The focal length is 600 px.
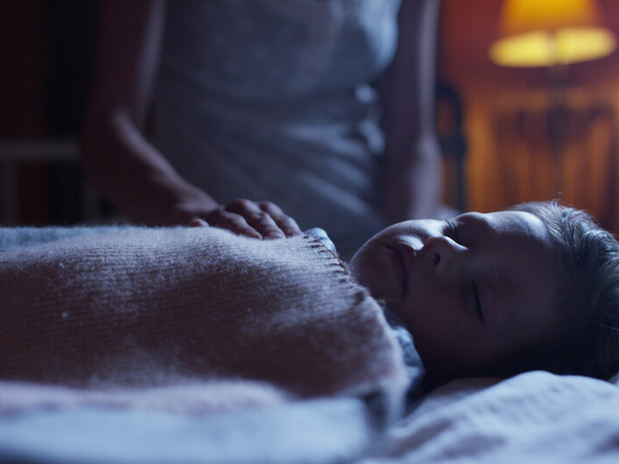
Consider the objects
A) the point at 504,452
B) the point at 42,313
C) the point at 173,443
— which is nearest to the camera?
the point at 173,443

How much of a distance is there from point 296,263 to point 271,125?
59 cm

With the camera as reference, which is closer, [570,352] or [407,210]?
[570,352]

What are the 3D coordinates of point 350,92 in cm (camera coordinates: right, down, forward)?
(7, -25, 110)

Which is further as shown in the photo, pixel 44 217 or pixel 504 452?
pixel 44 217

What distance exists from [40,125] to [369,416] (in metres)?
3.08

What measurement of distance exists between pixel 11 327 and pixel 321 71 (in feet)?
2.39

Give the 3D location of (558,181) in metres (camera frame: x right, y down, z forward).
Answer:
(0.93, -0.19, 2.29)

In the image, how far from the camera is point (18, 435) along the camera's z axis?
0.86 ft

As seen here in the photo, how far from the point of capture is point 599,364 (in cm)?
62

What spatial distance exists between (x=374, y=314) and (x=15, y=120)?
3162mm

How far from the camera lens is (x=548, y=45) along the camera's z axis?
2.18 meters

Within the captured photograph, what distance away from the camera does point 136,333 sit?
0.41m

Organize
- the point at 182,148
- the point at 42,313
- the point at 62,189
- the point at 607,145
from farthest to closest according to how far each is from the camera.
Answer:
the point at 62,189
the point at 607,145
the point at 182,148
the point at 42,313

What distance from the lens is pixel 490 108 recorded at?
2.50 metres

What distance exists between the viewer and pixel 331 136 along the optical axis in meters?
1.07

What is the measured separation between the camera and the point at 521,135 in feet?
7.95

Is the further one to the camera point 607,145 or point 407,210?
point 607,145

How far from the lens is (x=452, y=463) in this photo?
345 mm

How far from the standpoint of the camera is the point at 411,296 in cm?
59

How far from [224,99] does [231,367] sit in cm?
71

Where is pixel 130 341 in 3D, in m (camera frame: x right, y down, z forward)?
(-0.12, 0.07, 0.41)

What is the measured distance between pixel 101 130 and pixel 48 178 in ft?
7.38
